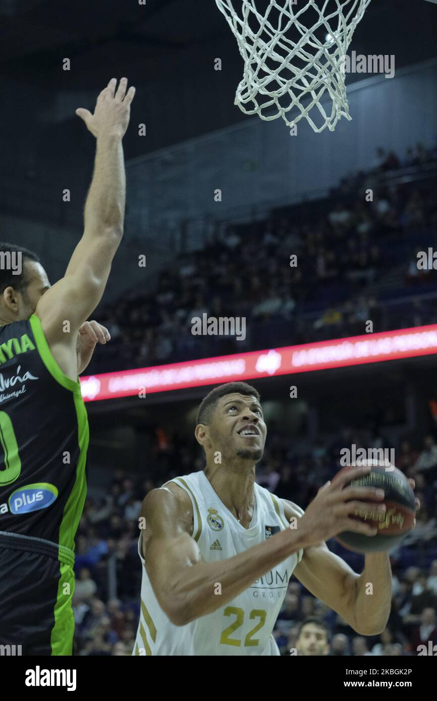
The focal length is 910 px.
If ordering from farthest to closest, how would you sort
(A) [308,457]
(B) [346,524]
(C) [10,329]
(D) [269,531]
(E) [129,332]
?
(E) [129,332] > (A) [308,457] > (D) [269,531] > (C) [10,329] > (B) [346,524]

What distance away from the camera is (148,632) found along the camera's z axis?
3584 millimetres

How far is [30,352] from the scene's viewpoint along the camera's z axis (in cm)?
299

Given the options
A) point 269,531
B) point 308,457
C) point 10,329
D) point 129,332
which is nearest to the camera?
point 10,329

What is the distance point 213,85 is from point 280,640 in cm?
1164

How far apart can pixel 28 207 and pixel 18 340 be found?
1459 centimetres

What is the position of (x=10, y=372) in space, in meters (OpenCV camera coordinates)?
(-0.69, 0.07, 3.03)

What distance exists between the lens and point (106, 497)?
13.7 metres

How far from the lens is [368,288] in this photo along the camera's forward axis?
1316 centimetres

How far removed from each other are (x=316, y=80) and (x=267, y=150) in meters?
13.5

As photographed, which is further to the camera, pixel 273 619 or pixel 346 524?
pixel 273 619

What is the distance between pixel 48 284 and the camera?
328 cm

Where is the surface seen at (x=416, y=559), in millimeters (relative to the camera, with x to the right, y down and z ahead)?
(2060, 2181, 9477)

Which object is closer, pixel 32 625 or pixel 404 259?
pixel 32 625

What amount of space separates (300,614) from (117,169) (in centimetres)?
672

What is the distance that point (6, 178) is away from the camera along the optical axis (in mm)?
17000

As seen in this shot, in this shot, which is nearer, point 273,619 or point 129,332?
point 273,619

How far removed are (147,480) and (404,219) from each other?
5.63 meters

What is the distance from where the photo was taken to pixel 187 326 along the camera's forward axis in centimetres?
1412

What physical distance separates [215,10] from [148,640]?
13.8 meters

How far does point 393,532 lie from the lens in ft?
10.0

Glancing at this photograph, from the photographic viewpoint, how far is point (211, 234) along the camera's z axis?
17.1m

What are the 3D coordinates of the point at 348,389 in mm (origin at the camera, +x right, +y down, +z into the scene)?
(1865, 559, 12992)
